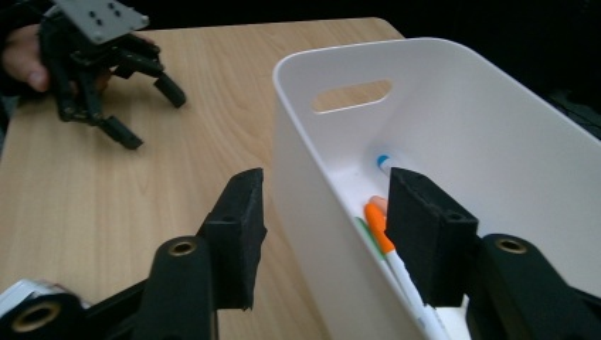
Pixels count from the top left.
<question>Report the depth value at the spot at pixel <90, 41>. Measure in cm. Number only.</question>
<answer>26.2</answer>
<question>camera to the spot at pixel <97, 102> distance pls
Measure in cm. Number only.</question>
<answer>29.7</answer>
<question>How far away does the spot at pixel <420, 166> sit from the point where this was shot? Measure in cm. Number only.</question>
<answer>33.1</answer>
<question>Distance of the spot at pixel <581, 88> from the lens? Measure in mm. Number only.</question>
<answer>1657</answer>
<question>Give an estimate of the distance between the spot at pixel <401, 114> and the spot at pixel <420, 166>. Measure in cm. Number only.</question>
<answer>6.3</answer>
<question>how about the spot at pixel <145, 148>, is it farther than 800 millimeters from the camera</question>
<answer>nope</answer>
